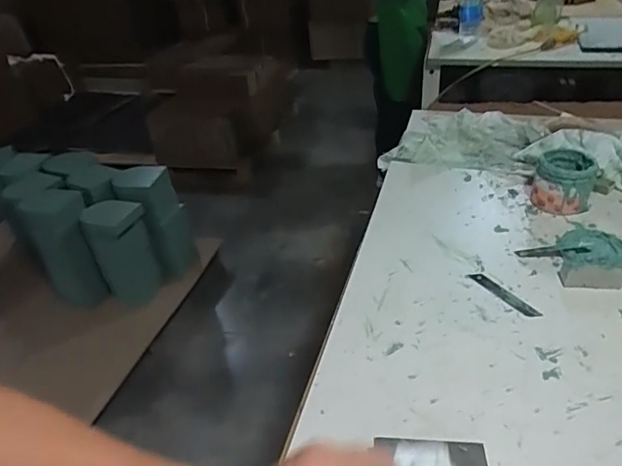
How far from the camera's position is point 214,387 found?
5.489 feet

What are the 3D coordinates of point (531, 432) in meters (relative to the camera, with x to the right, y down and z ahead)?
(0.216, 0.195, 0.480)

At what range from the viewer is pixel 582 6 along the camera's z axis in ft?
6.06

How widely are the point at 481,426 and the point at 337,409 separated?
0.14 meters

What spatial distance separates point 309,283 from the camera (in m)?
2.00

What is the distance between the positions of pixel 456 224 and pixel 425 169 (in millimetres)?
171

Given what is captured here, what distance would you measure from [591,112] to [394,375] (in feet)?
2.88

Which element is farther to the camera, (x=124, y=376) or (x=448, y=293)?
(x=124, y=376)

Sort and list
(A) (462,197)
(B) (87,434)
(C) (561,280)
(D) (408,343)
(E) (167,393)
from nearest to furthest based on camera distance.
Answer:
(B) (87,434) → (D) (408,343) → (C) (561,280) → (A) (462,197) → (E) (167,393)

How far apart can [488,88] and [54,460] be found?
1.44m

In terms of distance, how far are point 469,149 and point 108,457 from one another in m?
0.85

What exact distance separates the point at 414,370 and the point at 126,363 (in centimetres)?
144.7

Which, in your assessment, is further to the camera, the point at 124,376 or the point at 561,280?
the point at 124,376

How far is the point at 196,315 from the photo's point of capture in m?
1.85

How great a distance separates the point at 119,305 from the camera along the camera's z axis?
6.256ft

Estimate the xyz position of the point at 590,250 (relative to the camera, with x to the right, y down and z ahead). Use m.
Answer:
(0.378, 0.023, 0.663)

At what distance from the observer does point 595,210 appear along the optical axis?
76.4 cm

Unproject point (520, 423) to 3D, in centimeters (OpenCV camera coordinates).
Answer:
(20.8, 18.9, 48.7)

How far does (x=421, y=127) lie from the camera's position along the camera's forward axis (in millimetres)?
1088

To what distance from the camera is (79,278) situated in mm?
1844

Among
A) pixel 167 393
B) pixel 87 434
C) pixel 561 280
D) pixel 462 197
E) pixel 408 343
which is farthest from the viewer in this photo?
pixel 167 393

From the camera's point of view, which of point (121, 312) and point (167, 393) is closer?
point (167, 393)

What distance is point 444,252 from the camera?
2.322 feet
